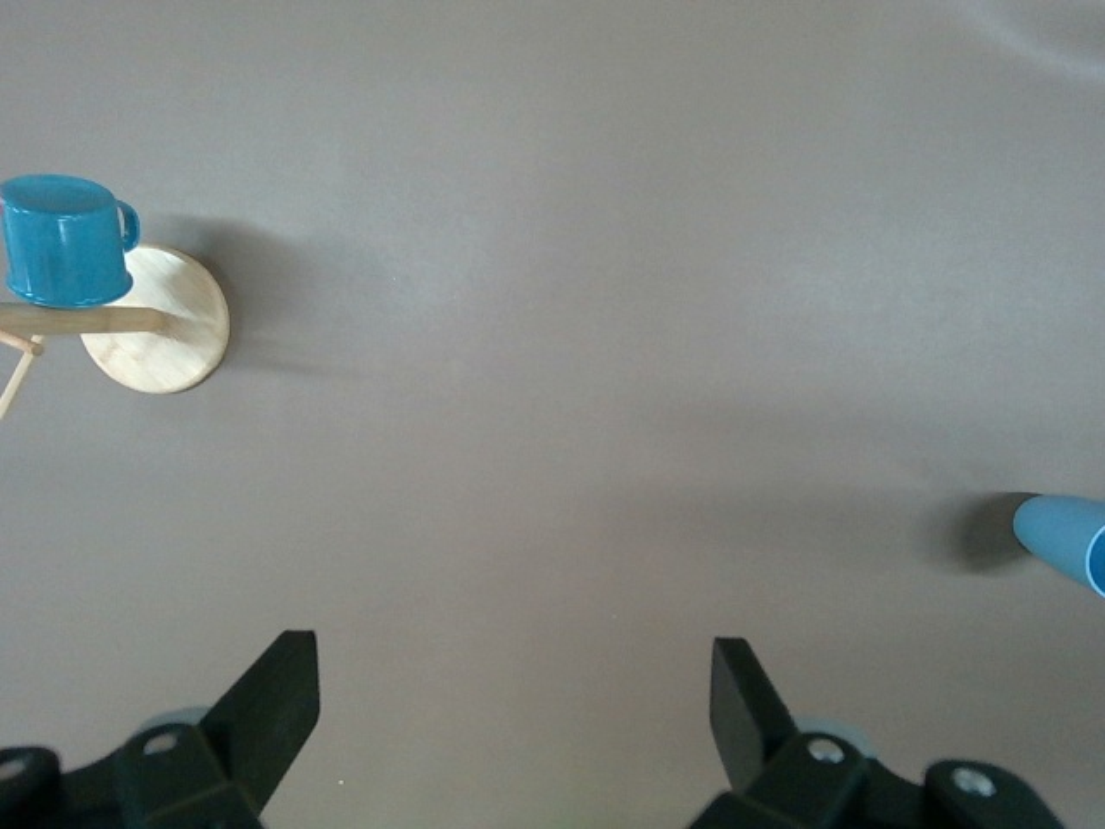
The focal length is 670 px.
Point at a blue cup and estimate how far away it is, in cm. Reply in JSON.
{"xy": [71, 232], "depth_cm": 44.2}
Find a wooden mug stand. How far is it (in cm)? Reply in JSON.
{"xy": [159, 337], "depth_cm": 59.2}
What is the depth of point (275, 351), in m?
0.61
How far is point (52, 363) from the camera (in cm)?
60.8
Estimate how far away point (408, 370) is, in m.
0.61
